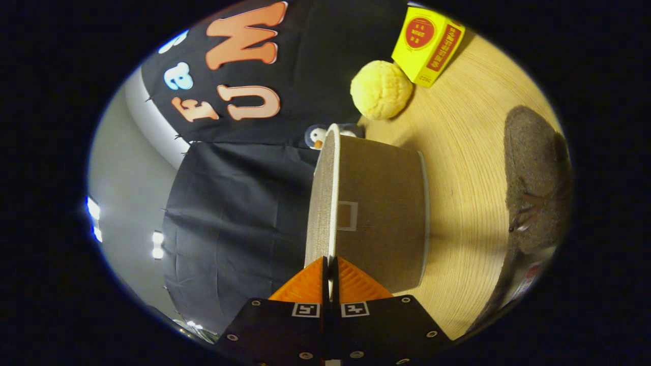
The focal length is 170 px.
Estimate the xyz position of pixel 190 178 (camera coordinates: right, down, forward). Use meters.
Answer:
(-1.122, -0.108, 0.997)

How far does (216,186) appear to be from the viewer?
3.259 ft

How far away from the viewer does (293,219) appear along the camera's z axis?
958 millimetres

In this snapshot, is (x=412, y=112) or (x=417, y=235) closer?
(x=417, y=235)

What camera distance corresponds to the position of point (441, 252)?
18.9cm

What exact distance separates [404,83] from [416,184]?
23.7 centimetres

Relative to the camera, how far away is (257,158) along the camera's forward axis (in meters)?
1.05

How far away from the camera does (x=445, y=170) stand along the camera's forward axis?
21.1cm

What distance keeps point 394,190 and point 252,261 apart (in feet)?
3.19

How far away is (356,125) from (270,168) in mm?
699

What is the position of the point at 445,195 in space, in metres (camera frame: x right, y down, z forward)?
(0.173, 0.010, 0.207)

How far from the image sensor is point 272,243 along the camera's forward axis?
2.934ft

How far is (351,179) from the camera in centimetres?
20.1

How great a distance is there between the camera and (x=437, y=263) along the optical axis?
19.1cm

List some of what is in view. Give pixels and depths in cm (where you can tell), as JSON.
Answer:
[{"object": "wooden table", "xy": [468, 152], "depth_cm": 16.2}, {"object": "brown storage box", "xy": [379, 213], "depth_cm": 20.1}, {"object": "yellow carton", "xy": [428, 42]}, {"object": "small penguin toy", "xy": [317, 136], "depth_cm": 53.0}, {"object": "grey-brown felt shoe", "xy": [536, 178]}, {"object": "yellow bun-shaped toy", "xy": [382, 90], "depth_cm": 26.0}]

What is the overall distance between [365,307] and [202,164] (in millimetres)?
1454

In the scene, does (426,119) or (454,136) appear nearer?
(454,136)

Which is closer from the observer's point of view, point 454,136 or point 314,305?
point 314,305
